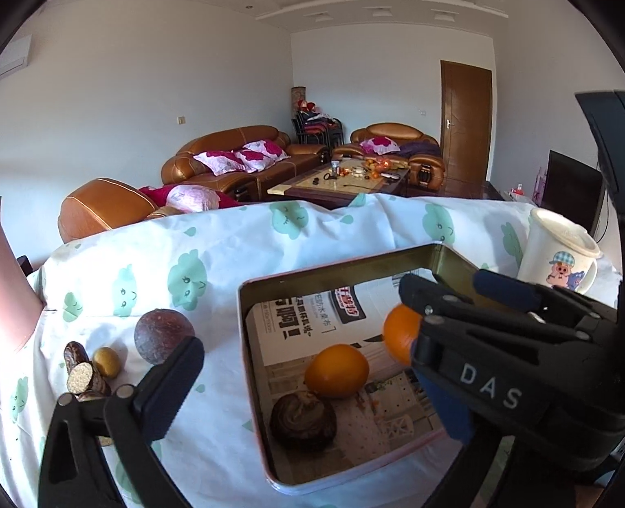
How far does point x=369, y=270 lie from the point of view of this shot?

22.3 centimeters

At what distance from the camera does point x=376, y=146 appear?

313.9 centimeters

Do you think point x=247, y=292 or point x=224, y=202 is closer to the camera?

Point x=247, y=292

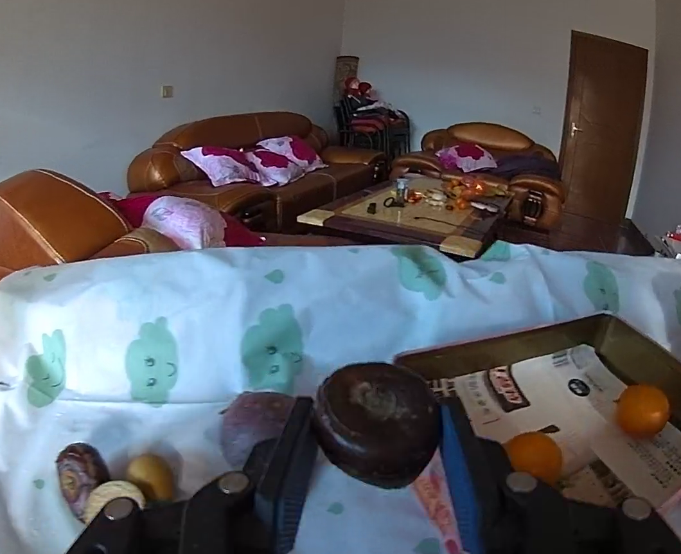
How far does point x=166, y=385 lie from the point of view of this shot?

24.5 centimeters

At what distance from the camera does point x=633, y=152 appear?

322.4 centimeters

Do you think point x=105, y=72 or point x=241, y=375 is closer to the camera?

Point x=241, y=375

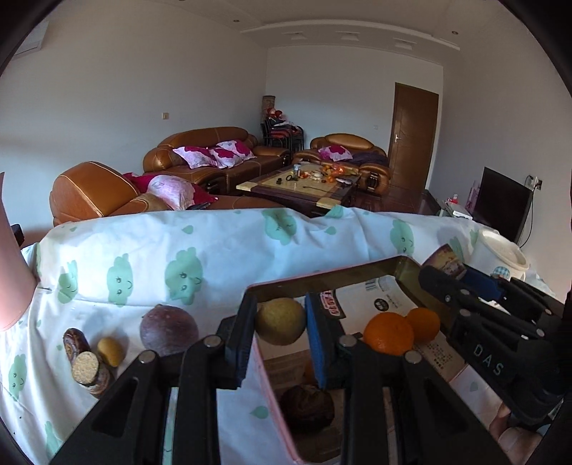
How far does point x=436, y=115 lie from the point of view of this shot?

277.0 centimeters

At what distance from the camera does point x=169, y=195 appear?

110.2 centimeters

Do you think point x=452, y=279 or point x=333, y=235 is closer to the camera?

Point x=452, y=279

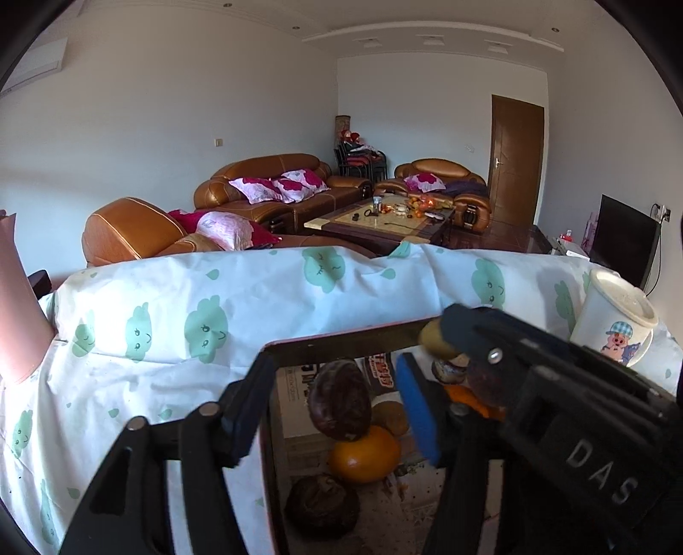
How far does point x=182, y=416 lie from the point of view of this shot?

15.9 centimeters

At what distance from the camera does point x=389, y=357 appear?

20.7 centimeters

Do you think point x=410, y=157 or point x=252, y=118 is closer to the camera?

Point x=252, y=118

